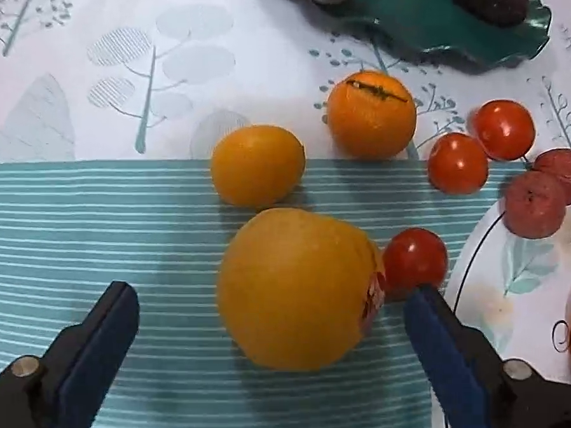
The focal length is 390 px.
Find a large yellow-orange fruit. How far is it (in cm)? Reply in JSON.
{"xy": [299, 285], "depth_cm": 9.9}
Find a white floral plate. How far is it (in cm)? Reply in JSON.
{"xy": [514, 288], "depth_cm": 15.2}
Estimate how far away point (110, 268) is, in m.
0.143
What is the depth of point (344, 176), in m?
0.170
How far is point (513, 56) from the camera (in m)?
0.188
